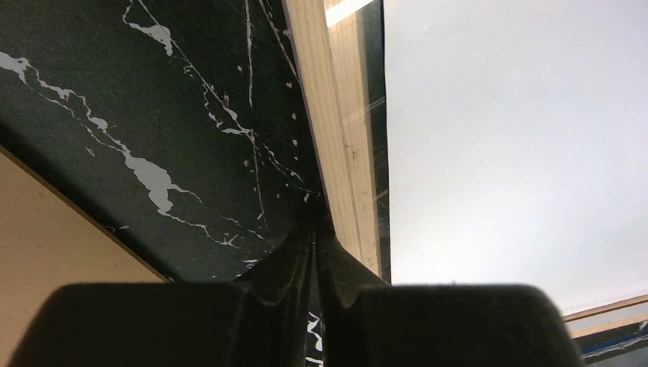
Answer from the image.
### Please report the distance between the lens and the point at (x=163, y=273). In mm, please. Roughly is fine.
154 mm

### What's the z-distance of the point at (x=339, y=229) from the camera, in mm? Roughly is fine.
141 mm

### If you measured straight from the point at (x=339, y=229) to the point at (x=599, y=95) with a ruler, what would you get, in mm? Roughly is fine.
115 mm

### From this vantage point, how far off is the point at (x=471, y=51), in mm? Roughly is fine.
107 mm

